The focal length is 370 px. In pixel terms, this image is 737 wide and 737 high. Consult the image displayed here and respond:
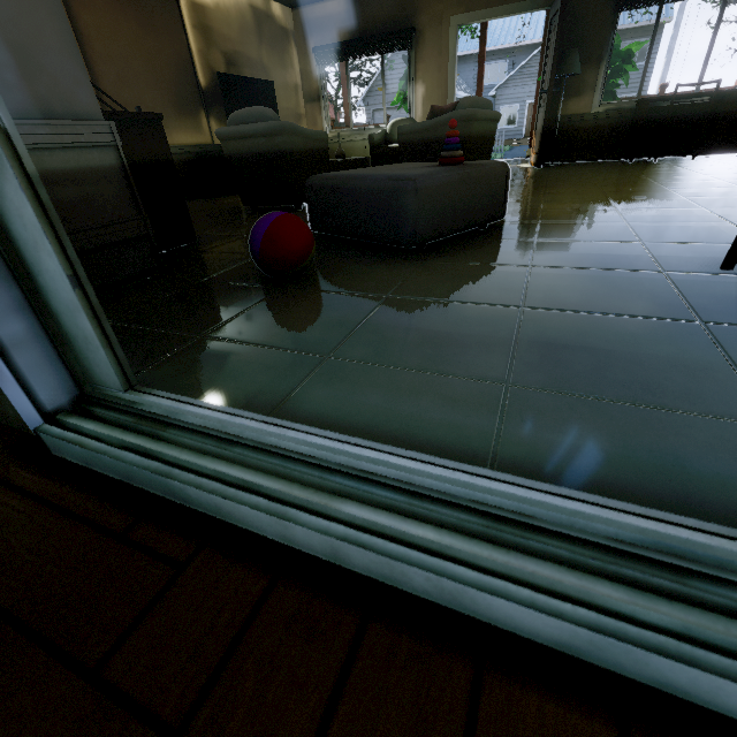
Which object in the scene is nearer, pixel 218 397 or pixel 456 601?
pixel 456 601

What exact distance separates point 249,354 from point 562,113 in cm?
754

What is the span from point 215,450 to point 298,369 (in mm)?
386

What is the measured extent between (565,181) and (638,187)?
0.91 meters

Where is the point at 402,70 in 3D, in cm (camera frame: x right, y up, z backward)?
(222, 1945, -2408)

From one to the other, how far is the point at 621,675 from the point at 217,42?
7.86 m

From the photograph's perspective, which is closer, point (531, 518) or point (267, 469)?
point (531, 518)

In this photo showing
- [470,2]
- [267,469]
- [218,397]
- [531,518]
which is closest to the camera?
[531,518]

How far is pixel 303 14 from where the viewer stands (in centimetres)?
693

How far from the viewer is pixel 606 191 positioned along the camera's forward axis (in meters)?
3.35

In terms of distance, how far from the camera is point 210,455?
71cm

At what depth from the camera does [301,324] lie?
4.27ft

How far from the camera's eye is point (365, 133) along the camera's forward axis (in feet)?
24.7

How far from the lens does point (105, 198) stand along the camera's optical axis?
5.71ft

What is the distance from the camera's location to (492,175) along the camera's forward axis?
2.15 meters

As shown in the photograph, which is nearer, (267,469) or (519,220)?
(267,469)

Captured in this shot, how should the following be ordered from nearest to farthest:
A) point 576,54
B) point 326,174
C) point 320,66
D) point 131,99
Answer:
point 326,174 < point 131,99 < point 576,54 < point 320,66

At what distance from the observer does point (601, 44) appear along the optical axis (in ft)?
18.5

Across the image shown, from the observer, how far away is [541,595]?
427mm

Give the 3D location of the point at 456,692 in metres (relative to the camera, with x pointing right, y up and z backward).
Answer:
(0.10, -0.36, -0.41)

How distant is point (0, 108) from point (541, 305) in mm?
1384

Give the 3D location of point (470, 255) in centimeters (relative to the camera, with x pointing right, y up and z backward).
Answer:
(53, 58, -190)

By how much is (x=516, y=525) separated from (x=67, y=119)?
7.32 feet
